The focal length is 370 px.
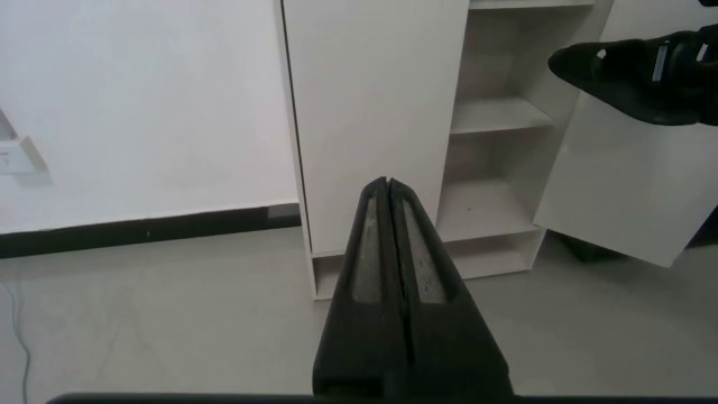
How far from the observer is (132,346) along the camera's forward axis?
61.3cm

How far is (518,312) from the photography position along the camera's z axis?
2.220 feet

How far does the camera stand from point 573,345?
62.8 cm

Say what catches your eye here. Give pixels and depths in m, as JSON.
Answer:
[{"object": "cabinet", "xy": [370, 112], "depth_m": 0.476}]

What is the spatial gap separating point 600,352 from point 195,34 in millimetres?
873

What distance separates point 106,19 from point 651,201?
0.89 m

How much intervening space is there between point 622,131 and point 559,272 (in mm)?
343

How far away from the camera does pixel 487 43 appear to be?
678mm

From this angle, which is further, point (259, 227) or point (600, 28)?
point (259, 227)

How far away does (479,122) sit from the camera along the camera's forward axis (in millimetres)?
598

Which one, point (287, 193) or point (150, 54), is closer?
point (150, 54)

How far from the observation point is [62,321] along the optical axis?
642 mm

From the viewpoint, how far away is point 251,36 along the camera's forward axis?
612 mm

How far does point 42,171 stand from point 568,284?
1.04 m

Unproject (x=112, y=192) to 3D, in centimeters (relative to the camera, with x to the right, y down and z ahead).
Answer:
(-48.5, -2.9, 71.3)

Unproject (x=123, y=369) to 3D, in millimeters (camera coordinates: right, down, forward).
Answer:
(-379, 264, 583)

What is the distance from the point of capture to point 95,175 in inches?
27.18

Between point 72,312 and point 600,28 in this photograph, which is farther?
point 72,312
